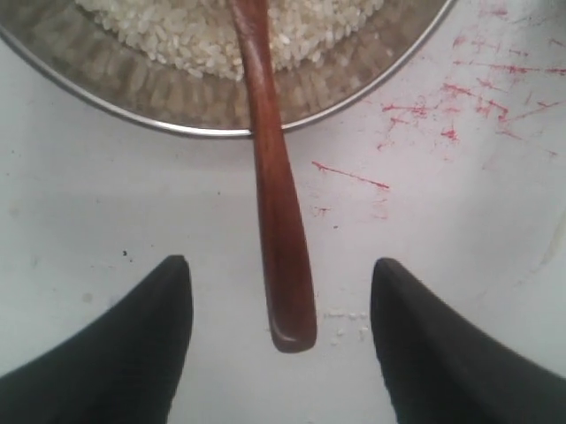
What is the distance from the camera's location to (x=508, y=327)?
0.964 feet

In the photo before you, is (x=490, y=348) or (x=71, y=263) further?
(x=71, y=263)

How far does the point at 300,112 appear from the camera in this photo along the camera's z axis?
13.1cm

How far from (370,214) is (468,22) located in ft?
0.330

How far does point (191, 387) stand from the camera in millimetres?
260

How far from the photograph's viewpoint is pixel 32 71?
17.1cm

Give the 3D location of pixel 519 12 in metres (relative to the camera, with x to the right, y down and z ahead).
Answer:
(0.107, -0.081, 0.198)

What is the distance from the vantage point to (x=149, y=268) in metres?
0.219

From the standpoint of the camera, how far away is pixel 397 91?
0.203 meters

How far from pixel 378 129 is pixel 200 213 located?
95mm

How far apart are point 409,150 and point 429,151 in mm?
11

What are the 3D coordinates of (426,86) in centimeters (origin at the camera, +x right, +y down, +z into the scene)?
(6.7, -5.0, 20.4)

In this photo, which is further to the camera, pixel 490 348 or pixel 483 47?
pixel 483 47

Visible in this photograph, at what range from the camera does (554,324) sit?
30.3 cm

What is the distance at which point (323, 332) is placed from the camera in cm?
26.2

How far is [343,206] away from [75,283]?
13.8 centimetres

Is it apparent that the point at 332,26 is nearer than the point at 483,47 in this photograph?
Yes
